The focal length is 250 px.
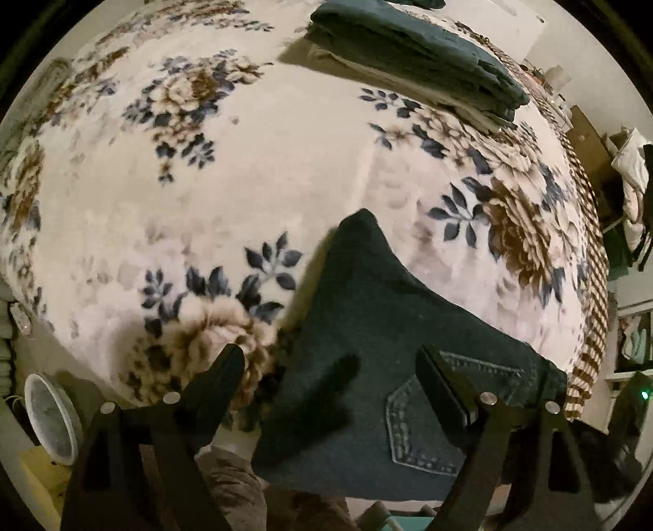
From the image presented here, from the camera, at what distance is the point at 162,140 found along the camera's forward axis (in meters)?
0.199

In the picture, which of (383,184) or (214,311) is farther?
(383,184)

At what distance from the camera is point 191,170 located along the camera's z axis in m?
0.200

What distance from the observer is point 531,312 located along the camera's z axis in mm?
237

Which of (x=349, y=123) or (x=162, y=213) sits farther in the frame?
(x=349, y=123)

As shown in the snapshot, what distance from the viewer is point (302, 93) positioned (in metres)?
0.238

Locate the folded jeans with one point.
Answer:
[391,368]

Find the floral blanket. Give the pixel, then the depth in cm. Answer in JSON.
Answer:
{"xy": [228, 171], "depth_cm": 20.7}

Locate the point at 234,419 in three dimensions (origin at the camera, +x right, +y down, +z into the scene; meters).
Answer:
(-0.080, 0.119, 0.177)

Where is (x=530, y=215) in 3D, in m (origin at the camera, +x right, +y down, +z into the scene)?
(0.284, -0.088, 0.264)

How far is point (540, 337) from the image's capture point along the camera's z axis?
23.8 centimetres

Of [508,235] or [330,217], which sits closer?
[330,217]

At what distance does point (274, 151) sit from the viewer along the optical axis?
8.54 inches

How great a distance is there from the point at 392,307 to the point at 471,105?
330 millimetres

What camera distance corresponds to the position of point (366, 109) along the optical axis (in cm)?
24.8

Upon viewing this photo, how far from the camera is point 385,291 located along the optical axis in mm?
188

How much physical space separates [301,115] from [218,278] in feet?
0.624

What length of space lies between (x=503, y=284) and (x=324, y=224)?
0.210 meters

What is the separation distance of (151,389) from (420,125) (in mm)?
411
